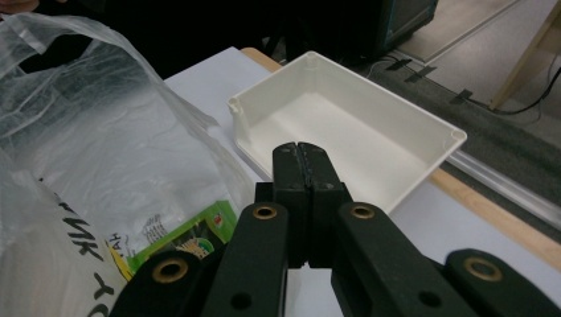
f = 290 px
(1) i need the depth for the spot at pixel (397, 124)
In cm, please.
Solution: 45.2 cm
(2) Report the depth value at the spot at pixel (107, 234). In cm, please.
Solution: 41.5 cm
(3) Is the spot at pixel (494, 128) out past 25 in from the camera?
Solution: yes
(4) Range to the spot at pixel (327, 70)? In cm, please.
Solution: 51.4 cm
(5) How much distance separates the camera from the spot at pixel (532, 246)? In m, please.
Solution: 0.354 m
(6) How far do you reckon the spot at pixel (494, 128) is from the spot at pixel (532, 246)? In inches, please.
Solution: 49.1 in
